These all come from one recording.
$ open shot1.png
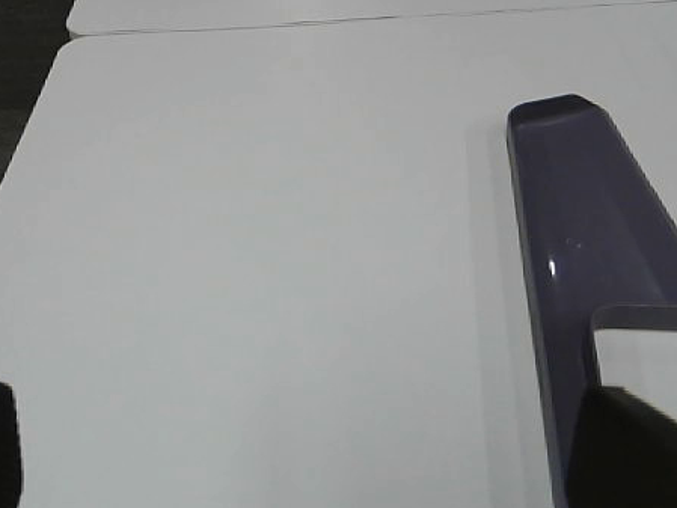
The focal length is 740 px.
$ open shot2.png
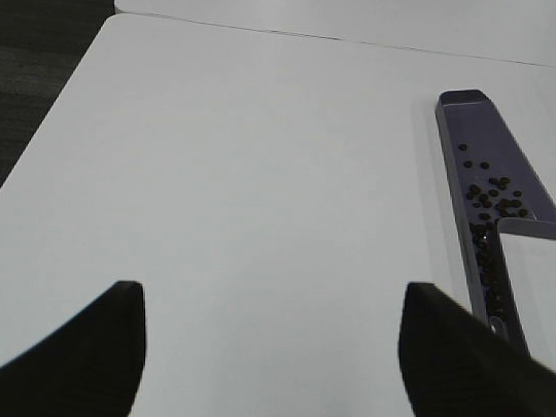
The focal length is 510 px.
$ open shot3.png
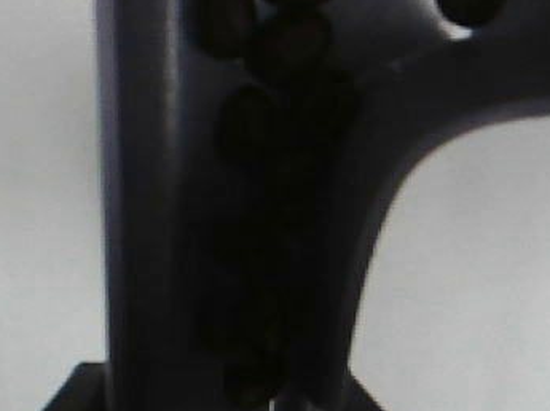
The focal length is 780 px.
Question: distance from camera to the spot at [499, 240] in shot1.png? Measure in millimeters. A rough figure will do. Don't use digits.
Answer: four hundred eighty-two millimetres

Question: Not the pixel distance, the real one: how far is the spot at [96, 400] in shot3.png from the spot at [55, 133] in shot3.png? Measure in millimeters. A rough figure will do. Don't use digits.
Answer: seventy-four millimetres

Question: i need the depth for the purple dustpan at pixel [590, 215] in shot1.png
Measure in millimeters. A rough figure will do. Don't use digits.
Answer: four hundred seventy-seven millimetres

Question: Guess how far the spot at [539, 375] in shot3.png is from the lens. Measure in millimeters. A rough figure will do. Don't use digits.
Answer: one hundred eighty-nine millimetres

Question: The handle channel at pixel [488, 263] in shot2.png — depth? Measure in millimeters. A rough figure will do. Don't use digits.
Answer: four hundred thirty-two millimetres

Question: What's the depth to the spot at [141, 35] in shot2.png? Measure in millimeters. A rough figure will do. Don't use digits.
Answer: six hundred fourteen millimetres

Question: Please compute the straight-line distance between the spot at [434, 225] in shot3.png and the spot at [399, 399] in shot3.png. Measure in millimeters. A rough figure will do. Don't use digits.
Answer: forty-seven millimetres

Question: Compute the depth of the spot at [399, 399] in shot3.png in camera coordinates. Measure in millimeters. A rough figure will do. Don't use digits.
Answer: one hundred ninety-one millimetres

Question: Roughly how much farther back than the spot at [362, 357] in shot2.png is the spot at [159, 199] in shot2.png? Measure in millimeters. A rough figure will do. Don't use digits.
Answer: seventy-four millimetres

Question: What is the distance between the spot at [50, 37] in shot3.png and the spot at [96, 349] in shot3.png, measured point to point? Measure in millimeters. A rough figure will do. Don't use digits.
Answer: seventy-four millimetres

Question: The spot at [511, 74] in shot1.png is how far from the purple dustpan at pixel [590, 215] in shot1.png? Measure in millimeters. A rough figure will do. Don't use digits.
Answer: one hundred sixty-three millimetres

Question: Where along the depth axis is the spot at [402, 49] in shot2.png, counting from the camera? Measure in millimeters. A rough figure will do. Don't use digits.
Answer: six hundred forty millimetres

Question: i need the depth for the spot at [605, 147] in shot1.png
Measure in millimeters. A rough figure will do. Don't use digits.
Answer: five hundred ten millimetres

